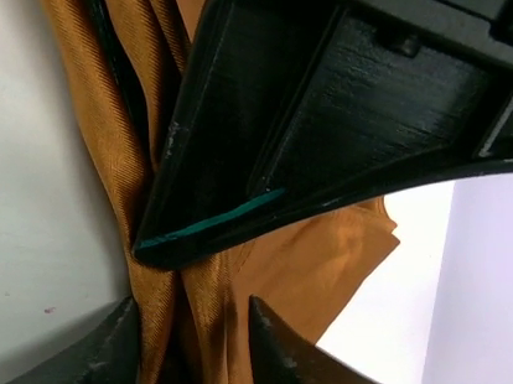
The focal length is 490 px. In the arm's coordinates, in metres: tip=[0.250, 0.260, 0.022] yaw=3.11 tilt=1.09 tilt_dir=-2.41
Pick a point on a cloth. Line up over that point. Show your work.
Cloth: at (306, 266)
Going straight down, the gripper lands at: (189, 311)
Offset right in the image ≈ 0.095 m
Offset up in the image ≈ -0.007 m (measured parallel to the ground, though from here the point appears above the landing spot)
Image right, in the arm's axes = (cos(yaw), sin(yaw)) = (cos(3.11), sin(3.11)) = (-1.000, 0.032)
Image up, in the arm's axes = (-sin(yaw), cos(yaw)) = (-0.032, -1.000)
Move = offset right · image right + offset up · image up = 0.095 · (-1.000, 0.032) + (-0.007) · (-0.032, -1.000) = (-0.095, 0.010) m
Target = tip + move = (0.250, 0.260) + (-0.095, 0.010) = (0.155, 0.270) m
Length of the move = √((-0.095)² + 0.010²) = 0.096 m
Lined up before the move (within 0.02 m)? 0.096 ≥ 0.02, so no
